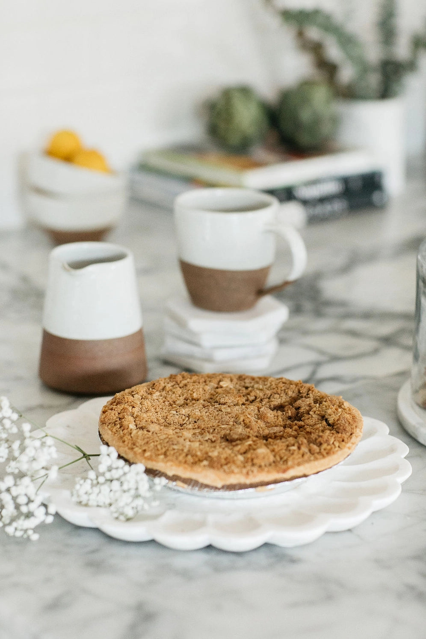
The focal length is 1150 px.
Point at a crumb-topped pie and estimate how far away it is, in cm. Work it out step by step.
Location: (229, 428)
Edge pixels: (99, 424), (361, 432)
Size in the image = sqrt((361 - 99)^2 + (432 - 424)^2) = 262 px
Real size ≈ 21.4 cm
Depth = focal length * real size / size in the image = 1150 * 21.4 / 262 = 93.9 cm
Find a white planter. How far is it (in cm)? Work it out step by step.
Location: (377, 134)
Edge pixels: (356, 100), (404, 187)
Size in the image = sqrt((404 - 356)^2 + (187 - 100)^2) = 99 px
Real size ≈ 15.8 cm
Depth = focal length * real size / size in the image = 1150 * 15.8 / 99 = 183.5 cm
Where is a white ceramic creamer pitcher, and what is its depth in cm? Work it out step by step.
Location: (92, 320)
Edge pixels: (90, 242), (93, 393)
Size in the image = sqrt((93 - 90)^2 + (393 - 242)^2) = 151 px
Real size ≈ 14.1 cm
Depth = focal length * real size / size in the image = 1150 * 14.1 / 151 = 107.4 cm
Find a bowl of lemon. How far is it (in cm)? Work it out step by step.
Location: (74, 190)
Edge pixels: (46, 146), (103, 238)
Size in the image = sqrt((103 - 46)^2 + (238 - 146)^2) = 108 px
Real size ≈ 14.6 cm
Depth = focal length * real size / size in the image = 1150 * 14.6 / 108 = 155.5 cm
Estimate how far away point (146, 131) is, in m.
1.84
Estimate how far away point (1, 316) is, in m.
1.31
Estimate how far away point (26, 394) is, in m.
1.11
